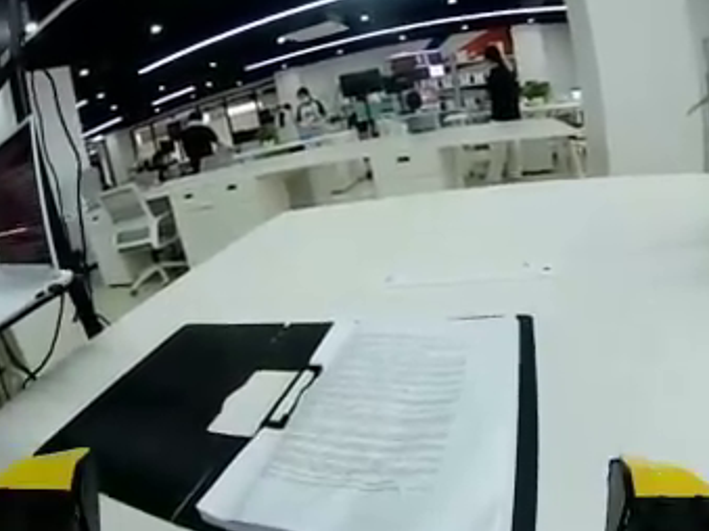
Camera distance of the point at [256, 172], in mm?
2744 millimetres
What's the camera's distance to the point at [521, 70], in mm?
5822 millimetres
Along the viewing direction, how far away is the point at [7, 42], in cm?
35.4 centimetres
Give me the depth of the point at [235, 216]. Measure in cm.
279.0 centimetres
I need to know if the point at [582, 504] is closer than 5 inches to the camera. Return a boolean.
false
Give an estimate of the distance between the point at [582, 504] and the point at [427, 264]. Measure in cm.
48.2 centimetres
